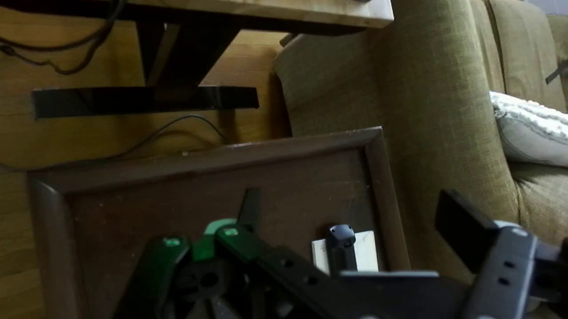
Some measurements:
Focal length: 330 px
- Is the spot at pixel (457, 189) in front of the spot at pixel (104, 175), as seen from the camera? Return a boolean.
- False
